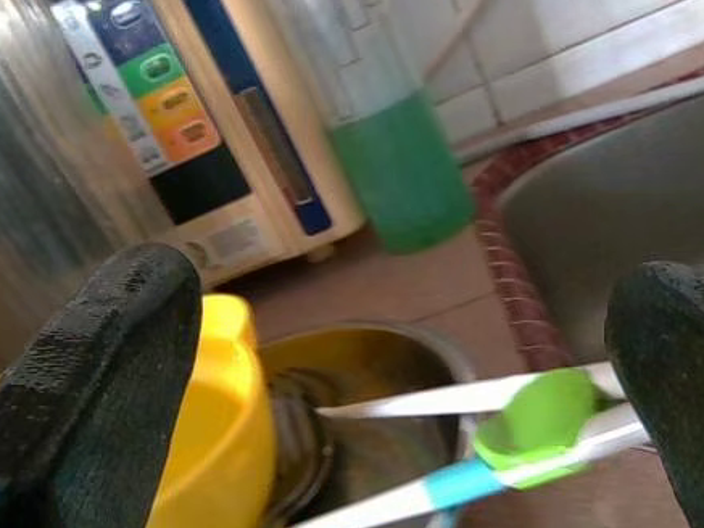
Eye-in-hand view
Give the 3D distance separating the green soap bottle at (x=368, y=94) and the point at (x=369, y=55). Answer in cm. Roughly is fine. Don't use digits.
two centimetres
Distance from camera: which is greater, the green soap bottle at (x=368, y=94) or the green-and-white utensil at (x=529, y=427)?
the green soap bottle
Checking: how far is the point at (x=525, y=470) from my camera right now in cm? Roughly is fine. Don't use digits.
thirteen centimetres
From the camera, how far is the point at (x=435, y=47) in cm? Roughly is fine. Don't use digits.
fifty centimetres
